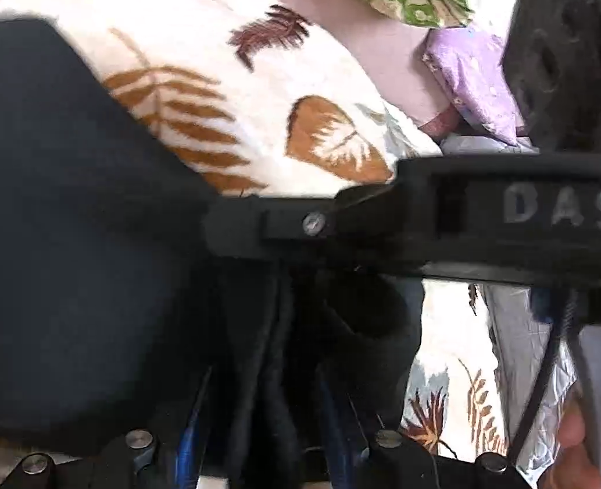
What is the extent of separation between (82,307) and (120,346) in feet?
0.06

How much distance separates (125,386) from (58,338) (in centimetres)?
2.8

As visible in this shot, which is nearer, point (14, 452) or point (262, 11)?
point (14, 452)

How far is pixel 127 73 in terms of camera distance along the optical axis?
167 mm

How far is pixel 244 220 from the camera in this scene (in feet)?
0.34

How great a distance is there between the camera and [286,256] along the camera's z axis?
0.10 meters

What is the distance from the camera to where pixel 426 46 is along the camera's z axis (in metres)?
0.47

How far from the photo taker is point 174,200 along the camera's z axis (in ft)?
0.47

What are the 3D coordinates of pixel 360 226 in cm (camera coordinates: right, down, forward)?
(1.2, -0.4, 7.2)

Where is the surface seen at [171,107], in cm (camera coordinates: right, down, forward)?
(-7.1, -7.8, 18.2)

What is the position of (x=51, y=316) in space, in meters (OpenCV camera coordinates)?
(-0.078, 0.021, 0.091)

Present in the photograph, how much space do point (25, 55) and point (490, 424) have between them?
0.50 m

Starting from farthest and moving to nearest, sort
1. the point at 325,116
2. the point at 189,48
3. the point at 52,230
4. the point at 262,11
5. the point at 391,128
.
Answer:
1. the point at 391,128
2. the point at 262,11
3. the point at 325,116
4. the point at 189,48
5. the point at 52,230

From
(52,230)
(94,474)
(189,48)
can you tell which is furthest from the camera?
(189,48)

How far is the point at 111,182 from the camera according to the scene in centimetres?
12.3

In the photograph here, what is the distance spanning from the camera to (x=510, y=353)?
431mm

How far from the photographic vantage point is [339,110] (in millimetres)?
361

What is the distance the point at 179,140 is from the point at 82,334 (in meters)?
0.12

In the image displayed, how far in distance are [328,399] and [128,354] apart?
0.222 ft

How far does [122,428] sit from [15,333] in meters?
0.05

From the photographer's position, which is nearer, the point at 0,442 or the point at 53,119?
the point at 0,442

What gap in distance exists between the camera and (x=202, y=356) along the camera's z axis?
0.13 meters

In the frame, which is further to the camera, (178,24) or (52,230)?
(178,24)
